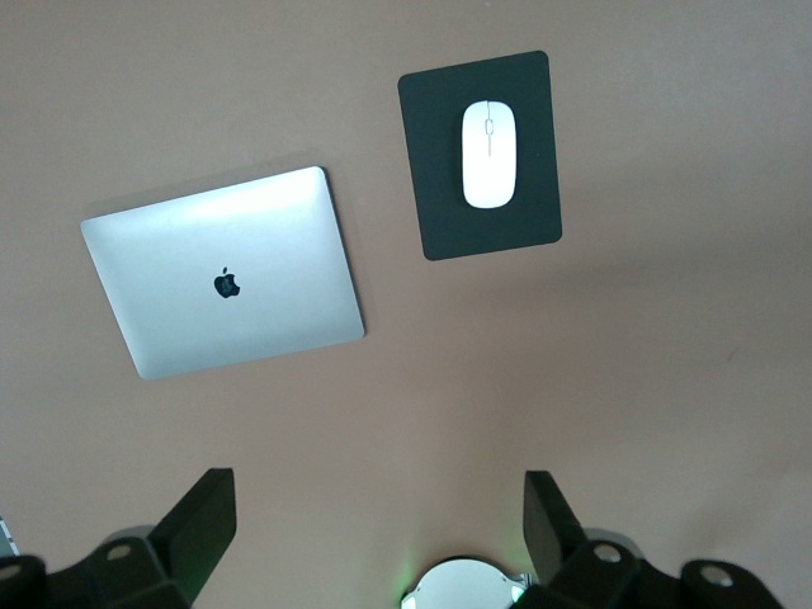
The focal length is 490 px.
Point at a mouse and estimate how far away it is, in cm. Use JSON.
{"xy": [489, 123], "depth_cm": 52.6}
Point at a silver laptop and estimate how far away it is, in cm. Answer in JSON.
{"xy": [223, 275], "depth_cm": 59.6}
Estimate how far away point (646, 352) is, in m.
0.62
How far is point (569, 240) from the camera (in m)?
0.58
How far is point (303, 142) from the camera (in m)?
0.56
